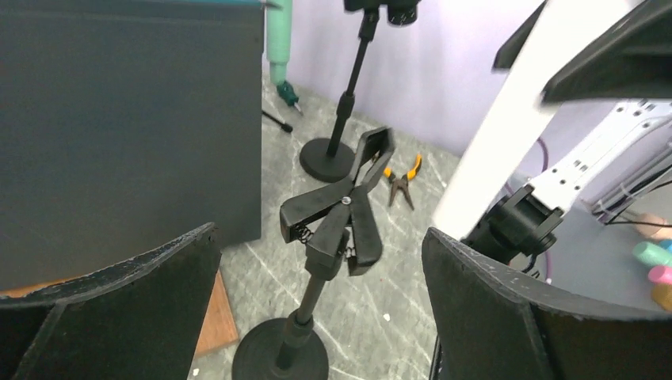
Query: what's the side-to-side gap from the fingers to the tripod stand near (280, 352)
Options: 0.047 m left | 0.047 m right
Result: 0.047 m left
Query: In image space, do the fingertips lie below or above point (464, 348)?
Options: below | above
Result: above
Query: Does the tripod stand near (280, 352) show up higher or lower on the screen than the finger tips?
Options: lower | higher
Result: lower
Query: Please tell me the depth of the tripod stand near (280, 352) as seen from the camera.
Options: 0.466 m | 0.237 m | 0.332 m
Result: 0.332 m
